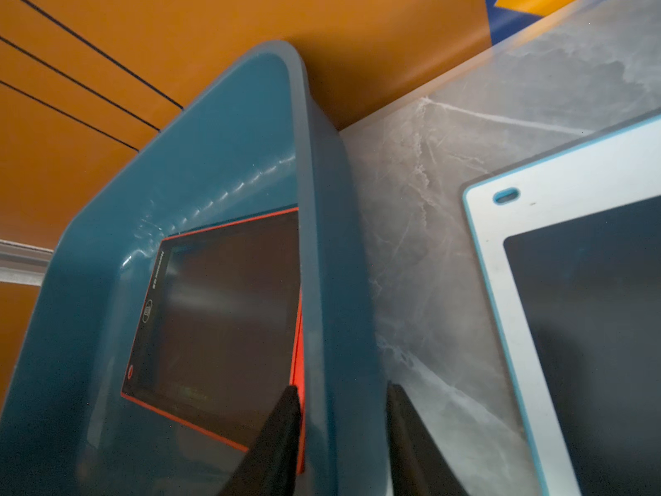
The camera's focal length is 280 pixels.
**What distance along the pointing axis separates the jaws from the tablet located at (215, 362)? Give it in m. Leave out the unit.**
0.087

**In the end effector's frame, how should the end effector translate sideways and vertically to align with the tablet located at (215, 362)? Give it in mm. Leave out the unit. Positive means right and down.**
[-98, 82]

